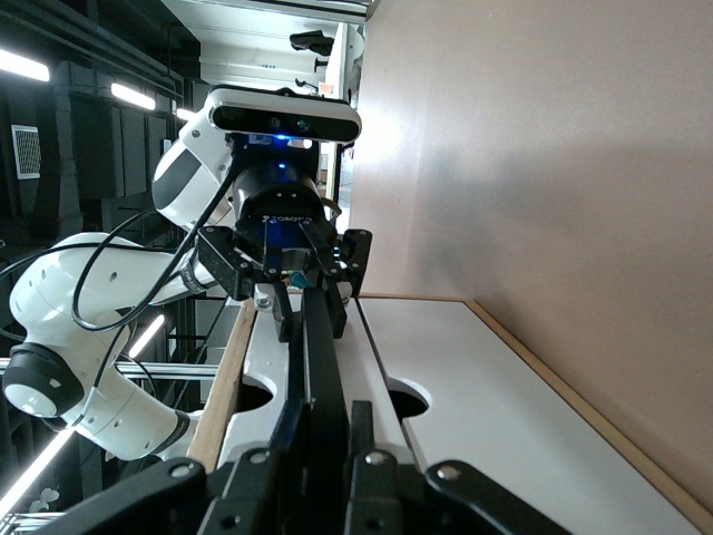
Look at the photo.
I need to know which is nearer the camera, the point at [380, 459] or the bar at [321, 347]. point at [380, 459]
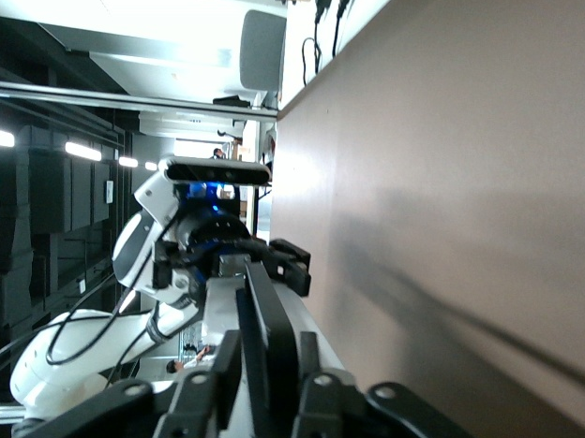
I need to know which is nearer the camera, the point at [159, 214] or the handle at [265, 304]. handle at [265, 304]
